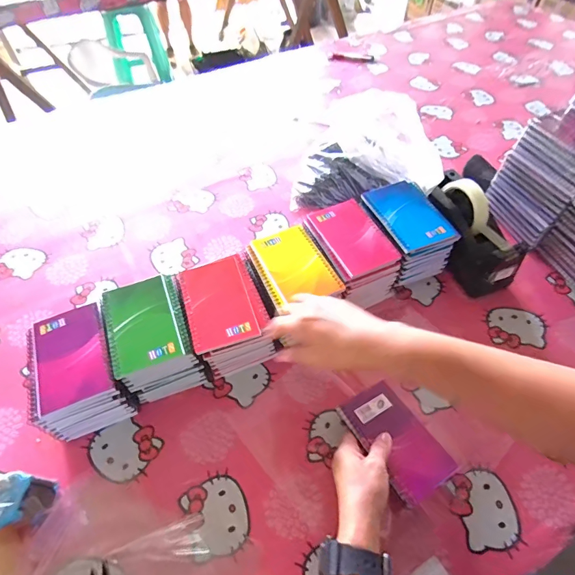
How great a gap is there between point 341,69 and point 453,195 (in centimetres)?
67.7

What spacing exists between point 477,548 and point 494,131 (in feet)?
2.717

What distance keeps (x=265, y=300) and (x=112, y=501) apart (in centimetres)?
29.8

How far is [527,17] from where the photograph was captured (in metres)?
1.272

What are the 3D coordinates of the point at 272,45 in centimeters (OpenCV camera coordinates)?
(-8.5, -141.4, 219.7)

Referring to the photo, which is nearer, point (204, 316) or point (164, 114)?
point (204, 316)

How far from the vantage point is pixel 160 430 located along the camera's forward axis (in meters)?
0.484

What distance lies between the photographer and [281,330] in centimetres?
39.4

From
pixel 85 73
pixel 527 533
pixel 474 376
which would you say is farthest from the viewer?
pixel 85 73

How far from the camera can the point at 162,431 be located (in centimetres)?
48.2

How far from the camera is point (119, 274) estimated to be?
0.629 metres

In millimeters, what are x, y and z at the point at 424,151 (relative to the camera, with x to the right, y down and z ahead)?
(228, -227, 626)

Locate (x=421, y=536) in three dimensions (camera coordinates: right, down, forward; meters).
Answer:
(0.148, 0.275, 0.416)

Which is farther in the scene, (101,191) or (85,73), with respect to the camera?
(85,73)

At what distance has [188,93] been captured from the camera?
115.0 centimetres

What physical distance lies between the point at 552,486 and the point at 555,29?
1429 millimetres

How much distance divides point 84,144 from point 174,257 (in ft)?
1.664

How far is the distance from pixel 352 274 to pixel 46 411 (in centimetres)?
39.9

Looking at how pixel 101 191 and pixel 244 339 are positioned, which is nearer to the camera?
pixel 244 339

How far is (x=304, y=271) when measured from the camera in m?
0.513

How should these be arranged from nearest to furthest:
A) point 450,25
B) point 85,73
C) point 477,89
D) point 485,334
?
1. point 485,334
2. point 477,89
3. point 450,25
4. point 85,73

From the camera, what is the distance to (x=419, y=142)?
63.2 centimetres

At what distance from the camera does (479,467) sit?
0.454 m
